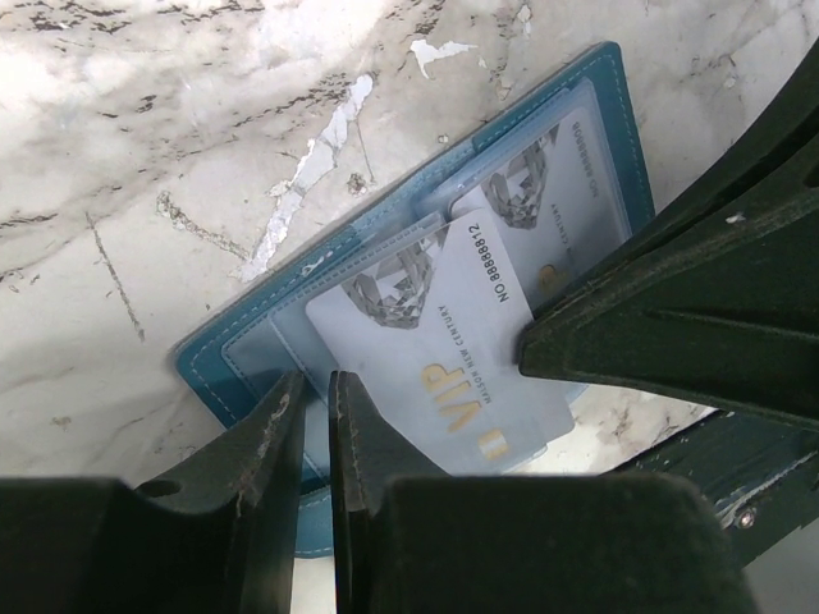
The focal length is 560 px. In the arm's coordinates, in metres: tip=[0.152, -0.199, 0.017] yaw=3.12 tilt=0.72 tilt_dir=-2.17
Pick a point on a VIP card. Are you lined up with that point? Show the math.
VIP card: pixel (426, 371)
Spot straight below the gripper: (313, 377)
Offset right in the picture ≈ 0.031 m
Offset up in the picture ≈ 0.000 m
Picture right, in the arm's axes = (cos(yaw), sin(yaw)) = (cos(3.12), sin(3.12)) = (-1.000, 0.022)
Picture up, in the arm's axes = (-sin(yaw), cos(yaw)) = (-0.022, -1.000)
Move = offset right × picture right + offset up × picture up = 0.031 × (-1.000, 0.022) + 0.000 × (-0.022, -1.000) = (-0.031, 0.001) m
Goal = tip + move = (0.152, -0.199) + (-0.031, 0.001) = (0.121, -0.198) m
Length of the move = √((-0.031)² + 0.001²) = 0.031 m
Lined up (within 0.02 m)? 0.031 ≥ 0.02, so no
